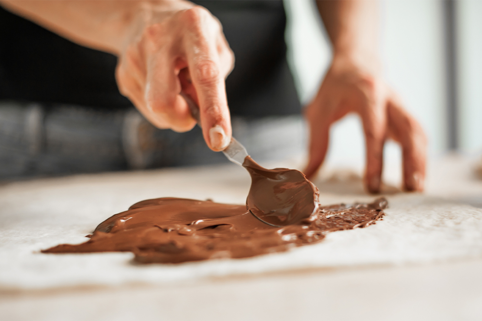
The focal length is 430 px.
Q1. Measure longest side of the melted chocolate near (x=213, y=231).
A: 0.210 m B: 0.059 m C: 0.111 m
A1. A

